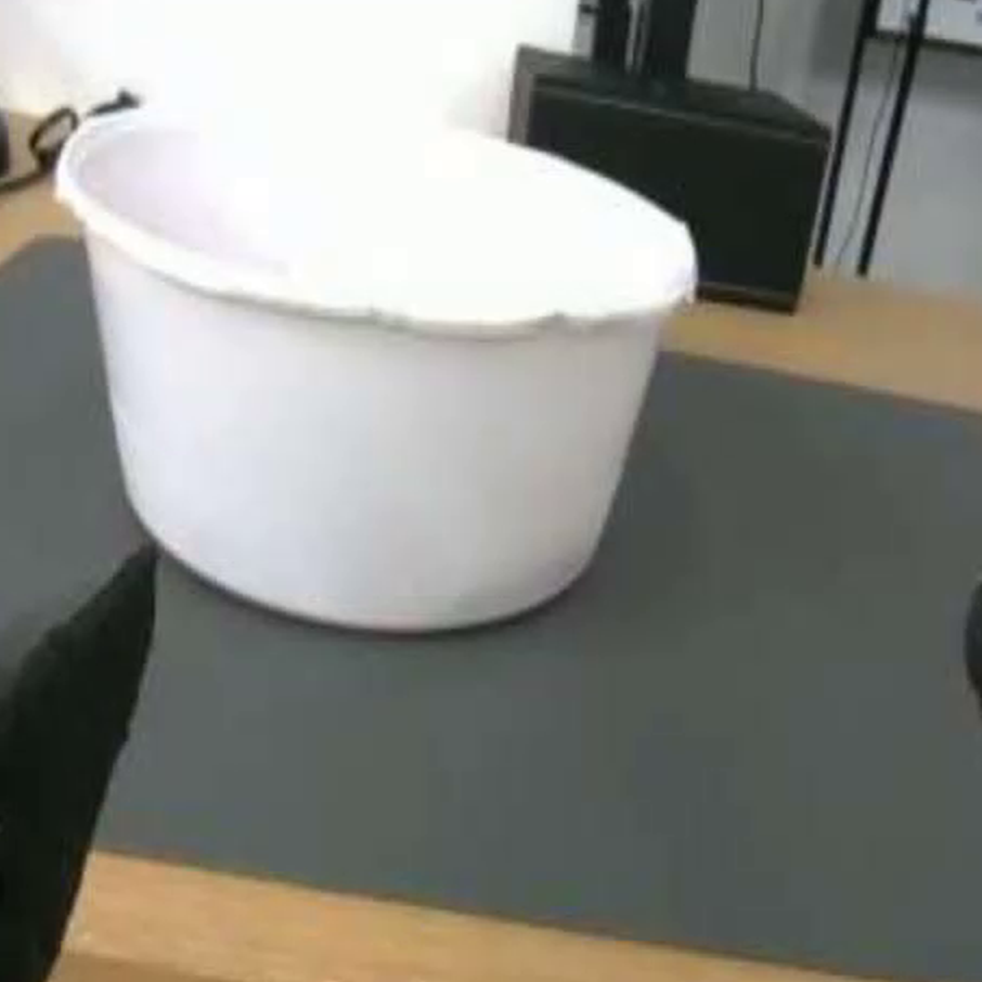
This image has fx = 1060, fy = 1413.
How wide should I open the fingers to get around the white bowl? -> Looks like 18.8 cm.
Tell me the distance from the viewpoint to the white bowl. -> Roughly 31.9 cm.
